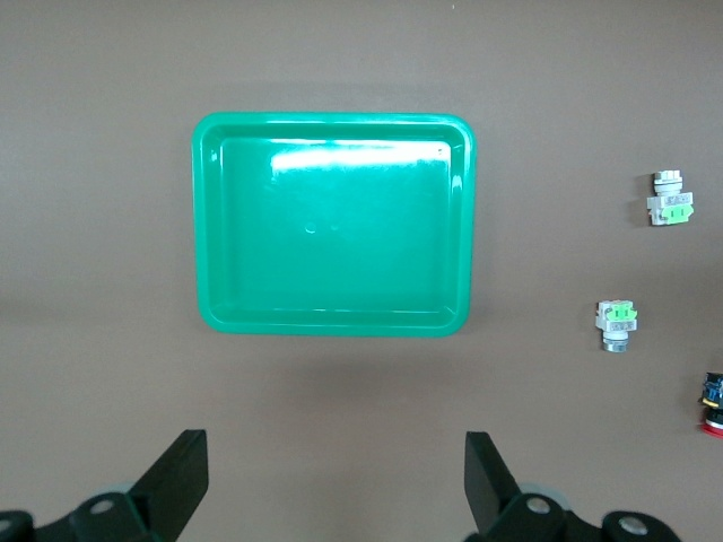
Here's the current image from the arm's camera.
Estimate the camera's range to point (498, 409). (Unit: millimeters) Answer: 574 mm
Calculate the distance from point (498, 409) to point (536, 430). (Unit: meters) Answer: 0.059 m
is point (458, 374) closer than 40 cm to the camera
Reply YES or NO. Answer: NO
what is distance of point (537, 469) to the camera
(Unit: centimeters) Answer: 58.5 cm
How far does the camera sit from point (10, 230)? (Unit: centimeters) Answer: 55.3 cm
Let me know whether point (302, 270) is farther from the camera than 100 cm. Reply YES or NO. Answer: NO
